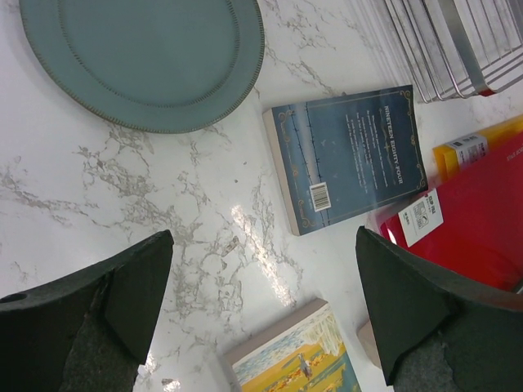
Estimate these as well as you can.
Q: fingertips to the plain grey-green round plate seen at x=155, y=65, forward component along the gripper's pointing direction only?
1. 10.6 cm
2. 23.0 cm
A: 2
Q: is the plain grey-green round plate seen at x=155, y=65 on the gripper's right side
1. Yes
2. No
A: 2
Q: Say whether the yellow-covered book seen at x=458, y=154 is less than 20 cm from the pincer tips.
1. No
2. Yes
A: 1
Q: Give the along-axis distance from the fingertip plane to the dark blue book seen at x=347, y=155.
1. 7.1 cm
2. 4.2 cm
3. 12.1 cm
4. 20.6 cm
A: 4
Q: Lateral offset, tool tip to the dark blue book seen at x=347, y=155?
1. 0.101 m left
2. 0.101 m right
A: 2
